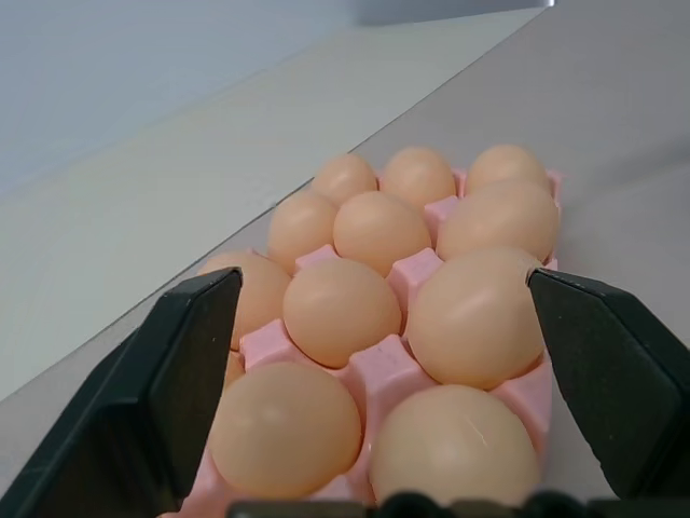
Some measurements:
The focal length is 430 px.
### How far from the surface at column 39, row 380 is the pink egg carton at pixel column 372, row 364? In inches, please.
7.8

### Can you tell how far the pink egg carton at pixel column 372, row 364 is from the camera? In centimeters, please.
13.3

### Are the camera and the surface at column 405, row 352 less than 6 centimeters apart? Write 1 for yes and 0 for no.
0

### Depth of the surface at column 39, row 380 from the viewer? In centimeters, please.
22.5

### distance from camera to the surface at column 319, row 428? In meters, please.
0.116

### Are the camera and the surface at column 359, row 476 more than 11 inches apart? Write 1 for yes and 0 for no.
0

